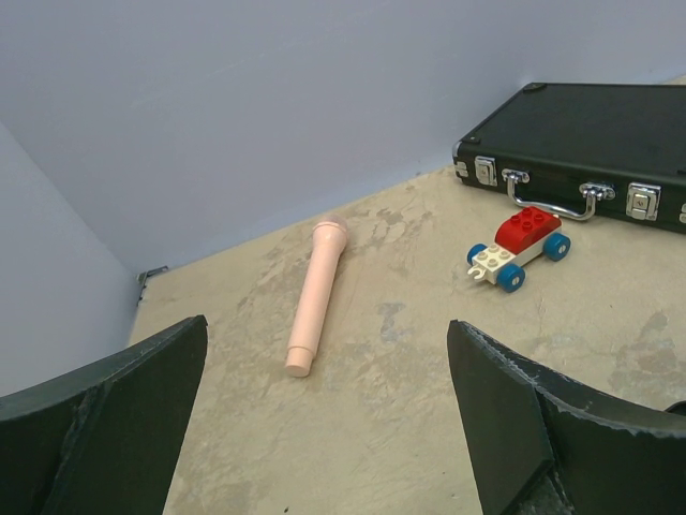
How far off is the point at (293, 188) from whoever took this picture? (in millimetres)
Answer:
669 millimetres
Compared to the point at (601, 325), how much farther from the lens is the point at (207, 264)? (in millimetres)
Answer:
285 millimetres
Work out how far the point at (293, 188) is from the point at (207, 264). (in millimetres)
Answer:
181 millimetres
